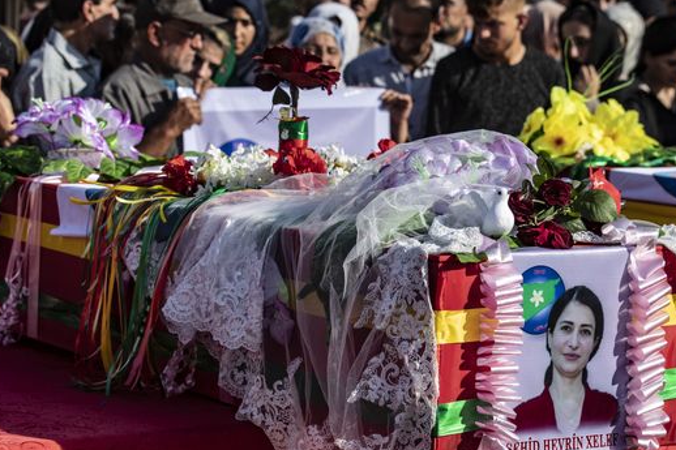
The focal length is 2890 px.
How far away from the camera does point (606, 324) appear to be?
649 cm

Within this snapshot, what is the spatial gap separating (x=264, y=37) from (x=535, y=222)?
762 centimetres

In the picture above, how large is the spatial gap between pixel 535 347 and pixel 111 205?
181cm

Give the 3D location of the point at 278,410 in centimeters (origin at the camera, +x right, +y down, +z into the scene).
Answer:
(-13, 42, 650)

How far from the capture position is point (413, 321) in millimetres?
6053

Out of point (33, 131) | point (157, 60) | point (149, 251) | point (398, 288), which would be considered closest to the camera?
point (398, 288)

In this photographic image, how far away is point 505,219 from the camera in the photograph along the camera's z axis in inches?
246

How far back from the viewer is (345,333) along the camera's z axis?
618 centimetres

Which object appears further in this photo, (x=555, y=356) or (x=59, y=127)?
(x=59, y=127)

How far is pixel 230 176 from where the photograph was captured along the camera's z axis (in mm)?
7569

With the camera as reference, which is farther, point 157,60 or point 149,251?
point 157,60

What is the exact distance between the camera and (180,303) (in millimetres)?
6918

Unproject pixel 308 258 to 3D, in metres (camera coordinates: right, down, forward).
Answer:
(-0.07, 0.08, 6.46)

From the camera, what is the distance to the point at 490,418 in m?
6.25

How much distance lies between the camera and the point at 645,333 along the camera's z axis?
657 centimetres

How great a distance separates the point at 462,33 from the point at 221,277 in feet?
26.7

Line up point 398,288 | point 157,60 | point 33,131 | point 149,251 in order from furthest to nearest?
point 157,60 > point 33,131 > point 149,251 > point 398,288

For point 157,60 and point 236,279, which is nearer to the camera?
point 236,279

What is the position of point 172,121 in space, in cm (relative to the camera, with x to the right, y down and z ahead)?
(-55, -34, 959)

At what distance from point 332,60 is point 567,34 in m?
2.46

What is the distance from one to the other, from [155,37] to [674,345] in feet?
13.2

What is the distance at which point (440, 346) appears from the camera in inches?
240

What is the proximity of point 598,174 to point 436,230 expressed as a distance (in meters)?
0.87
